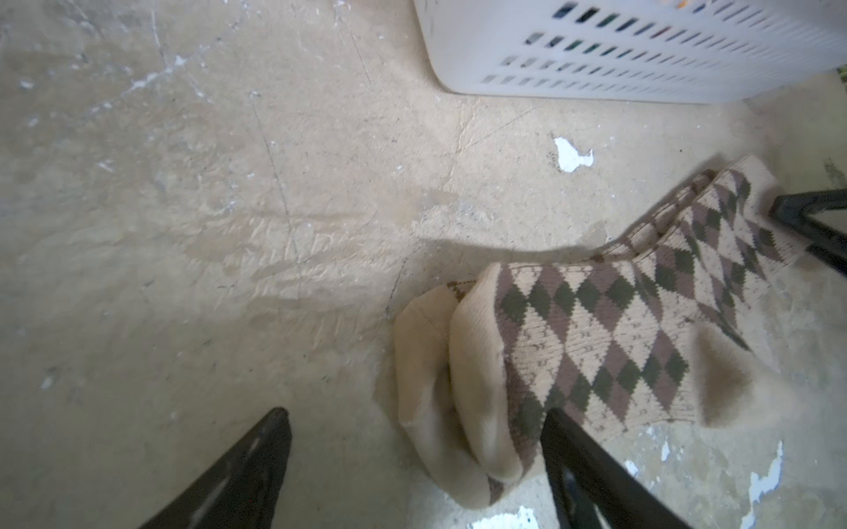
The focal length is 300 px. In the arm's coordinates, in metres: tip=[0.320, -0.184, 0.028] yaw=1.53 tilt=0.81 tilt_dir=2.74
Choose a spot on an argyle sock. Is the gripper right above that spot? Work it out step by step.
Argyle sock: pixel (613, 340)
Where the gripper would land: (410, 420)
Offset right in the picture ≈ 0.100 m
Offset up in the picture ≈ 0.026 m
Picture right, in the arm's axes = (cos(yaw), sin(yaw)) = (cos(1.53), sin(1.53)) = (0.041, 0.999)
Picture up, in the arm's axes = (-sin(yaw), cos(yaw)) = (-0.999, 0.041)
Move = offset right × picture right + offset up × picture up = 0.100 × (0.041, 0.999) + 0.026 × (-0.999, 0.041) = (-0.022, 0.101) m
Goal = tip + move = (0.320, -0.184) + (-0.022, 0.101) = (0.298, -0.083) m
Distance to move = √((-0.022)² + 0.101²) = 0.103 m
Lined up (within 0.02 m)? 0.103 ≥ 0.02, so no
